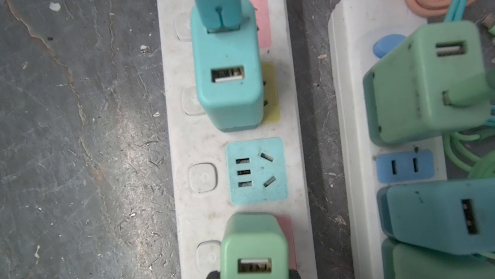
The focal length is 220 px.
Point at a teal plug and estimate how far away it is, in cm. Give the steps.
Position in the image: (230, 84)
Endpoints: (194, 67), (260, 62)
Apparent size = √((260 - 194)² + (67 - 62)²) = 66 px
Physical size ≈ 2.6 cm
Depth = focal length · physical size / apparent size = 220 · 2.6 / 66 = 8.7 cm
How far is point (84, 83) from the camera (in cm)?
16.1
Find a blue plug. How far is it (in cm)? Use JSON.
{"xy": [452, 216], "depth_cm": 8.5}
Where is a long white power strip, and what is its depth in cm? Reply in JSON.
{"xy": [370, 15], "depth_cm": 13.6}
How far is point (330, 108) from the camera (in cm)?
16.2
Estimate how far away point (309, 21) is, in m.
0.17
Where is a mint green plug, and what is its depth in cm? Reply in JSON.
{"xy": [254, 248], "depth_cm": 8.7}
